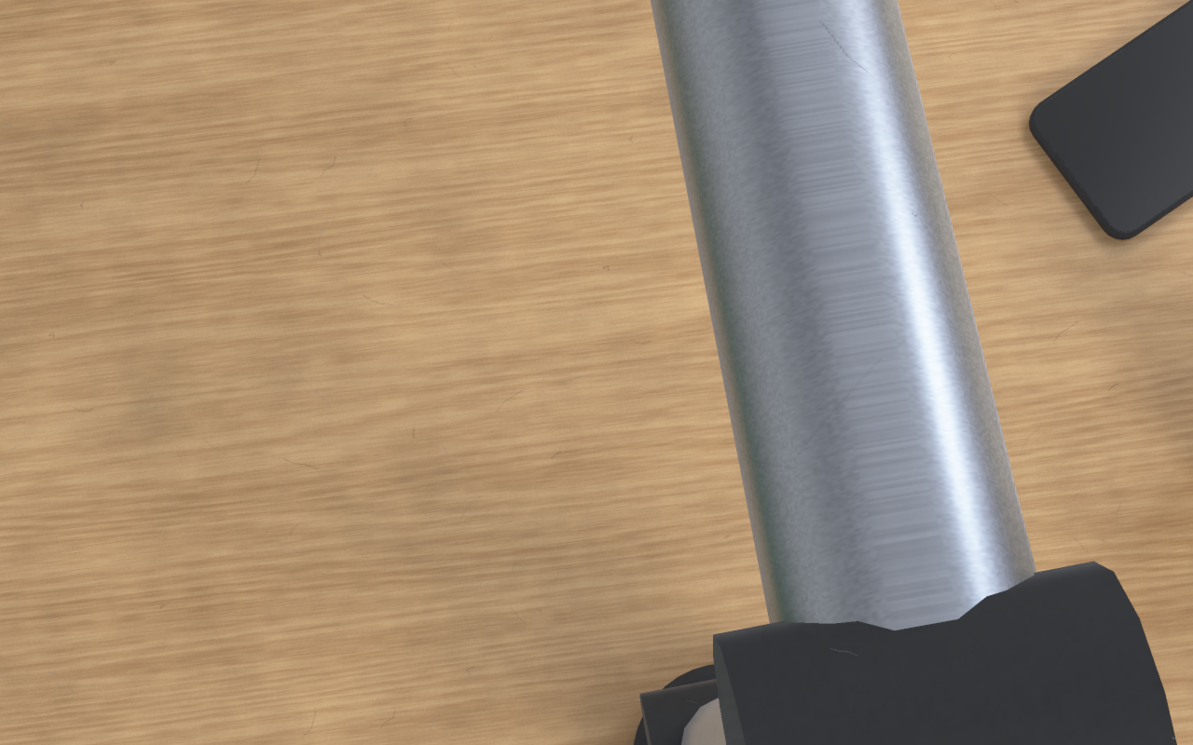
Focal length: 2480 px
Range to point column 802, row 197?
0.416 meters
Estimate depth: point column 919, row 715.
0.370 meters
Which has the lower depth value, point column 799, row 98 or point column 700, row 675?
point column 799, row 98
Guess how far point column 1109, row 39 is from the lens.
1.088 meters
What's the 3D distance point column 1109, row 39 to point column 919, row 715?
0.765 meters
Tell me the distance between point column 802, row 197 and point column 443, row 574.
0.649 meters
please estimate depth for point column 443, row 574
1.047 meters
